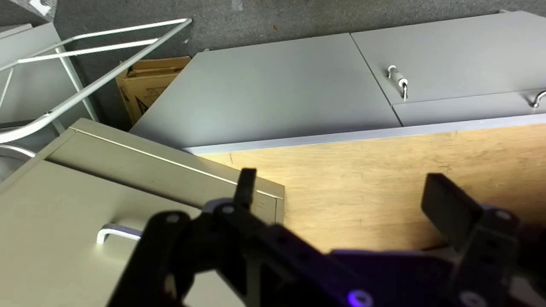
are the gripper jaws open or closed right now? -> open
How much distance separates the camera from the countertop near (362, 175)? -> About 597 millimetres
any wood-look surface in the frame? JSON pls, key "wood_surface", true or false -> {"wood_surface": true}
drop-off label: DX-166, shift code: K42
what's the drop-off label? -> DX-166
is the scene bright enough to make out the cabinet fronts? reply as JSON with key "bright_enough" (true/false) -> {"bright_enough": true}
